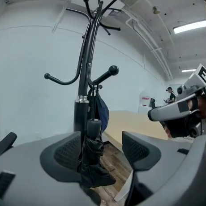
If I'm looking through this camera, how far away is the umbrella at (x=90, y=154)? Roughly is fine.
About 18 cm.
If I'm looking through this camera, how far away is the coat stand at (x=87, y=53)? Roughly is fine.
About 21 cm.
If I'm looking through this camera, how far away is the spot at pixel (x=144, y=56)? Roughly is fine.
About 221 cm.
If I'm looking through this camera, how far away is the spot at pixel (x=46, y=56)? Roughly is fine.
About 73 cm.
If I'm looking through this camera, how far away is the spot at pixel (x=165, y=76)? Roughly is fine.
About 394 cm.
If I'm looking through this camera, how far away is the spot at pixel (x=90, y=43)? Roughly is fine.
About 21 cm.
